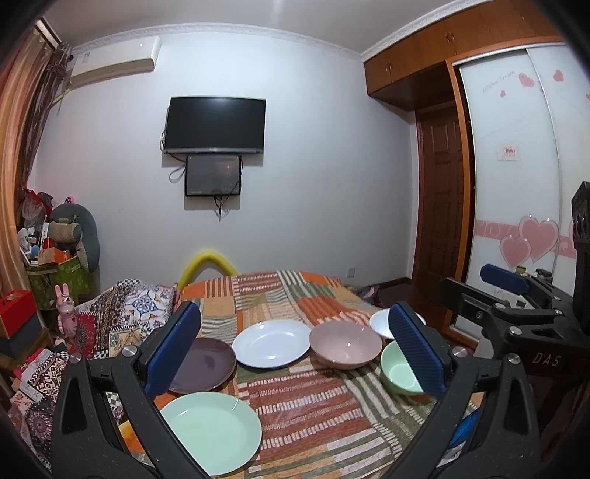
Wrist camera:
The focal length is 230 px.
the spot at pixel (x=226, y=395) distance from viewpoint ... 32.2 cm
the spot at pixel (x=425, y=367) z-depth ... 6.8 cm
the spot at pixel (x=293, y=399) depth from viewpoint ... 32.0 cm
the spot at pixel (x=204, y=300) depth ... 80.7 cm
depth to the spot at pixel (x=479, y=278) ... 108.6 cm
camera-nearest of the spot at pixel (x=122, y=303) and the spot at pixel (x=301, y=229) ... the spot at pixel (x=122, y=303)
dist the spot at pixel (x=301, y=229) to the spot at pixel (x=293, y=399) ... 155.5 cm
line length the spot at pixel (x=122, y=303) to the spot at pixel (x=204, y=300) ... 34.5 cm
